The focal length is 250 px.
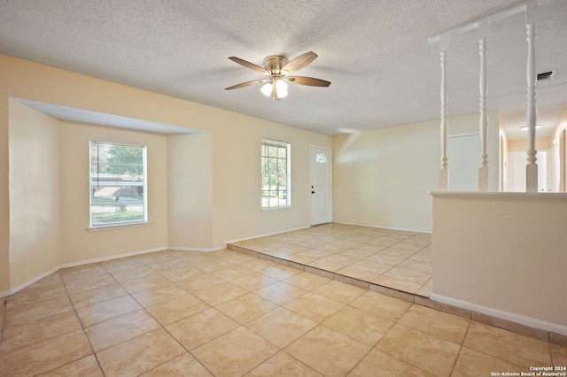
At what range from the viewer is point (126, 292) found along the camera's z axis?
2.81 metres

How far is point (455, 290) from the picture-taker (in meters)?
2.29

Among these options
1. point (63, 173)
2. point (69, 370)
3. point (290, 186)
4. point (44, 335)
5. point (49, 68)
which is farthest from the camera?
point (290, 186)

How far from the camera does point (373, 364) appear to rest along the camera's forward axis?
1.66 m

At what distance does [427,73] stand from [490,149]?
2.71m

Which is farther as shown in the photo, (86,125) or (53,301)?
(86,125)

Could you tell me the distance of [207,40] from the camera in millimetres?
2379

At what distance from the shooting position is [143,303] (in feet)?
8.38

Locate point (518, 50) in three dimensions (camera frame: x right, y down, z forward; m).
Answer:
(2.43, -1.42, 2.57)

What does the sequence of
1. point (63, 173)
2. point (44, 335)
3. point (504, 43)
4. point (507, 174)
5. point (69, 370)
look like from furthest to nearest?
point (507, 174), point (63, 173), point (504, 43), point (44, 335), point (69, 370)

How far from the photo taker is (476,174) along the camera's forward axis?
4.98m

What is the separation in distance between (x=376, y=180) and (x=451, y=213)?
4010 mm

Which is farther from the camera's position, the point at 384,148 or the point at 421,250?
the point at 384,148

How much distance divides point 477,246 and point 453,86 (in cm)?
245

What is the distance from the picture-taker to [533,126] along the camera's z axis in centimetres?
193

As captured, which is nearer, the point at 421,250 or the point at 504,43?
the point at 504,43

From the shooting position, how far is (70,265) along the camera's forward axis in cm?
368

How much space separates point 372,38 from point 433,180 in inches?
160

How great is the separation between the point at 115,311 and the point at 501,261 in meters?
3.48

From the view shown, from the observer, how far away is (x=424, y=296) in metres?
2.43

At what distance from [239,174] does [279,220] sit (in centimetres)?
147

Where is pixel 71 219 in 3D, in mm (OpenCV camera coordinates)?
(-3130, 464, 3684)

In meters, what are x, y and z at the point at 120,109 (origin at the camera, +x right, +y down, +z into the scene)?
(-2.24, -1.08, 3.42)
